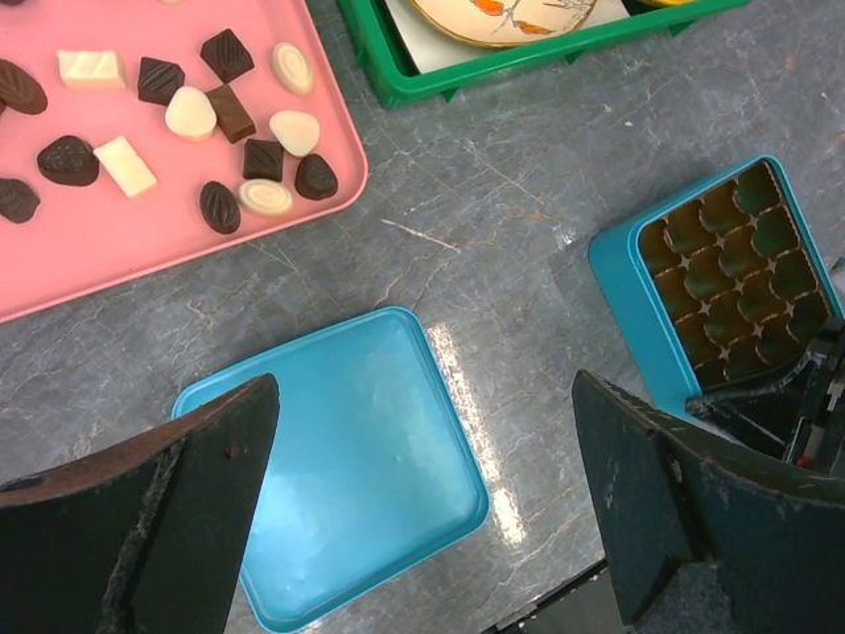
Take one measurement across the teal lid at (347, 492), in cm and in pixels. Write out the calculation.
Real size: about 18.9 cm
Endpoints: (286, 343), (384, 582)
Size in pixels = sqrt((384 - 286)^2 + (582 - 343)^2) = 258 px
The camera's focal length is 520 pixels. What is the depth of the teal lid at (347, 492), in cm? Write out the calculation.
Depth = focal length * real size / size in pixels = 520 * 18.9 / 258 = 38.1 cm
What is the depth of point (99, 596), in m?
0.069
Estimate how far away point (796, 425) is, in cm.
33.5
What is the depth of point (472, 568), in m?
0.408
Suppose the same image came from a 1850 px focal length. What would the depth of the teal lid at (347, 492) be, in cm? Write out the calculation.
Depth = focal length * real size / size in pixels = 1850 * 18.9 / 258 = 135.5 cm
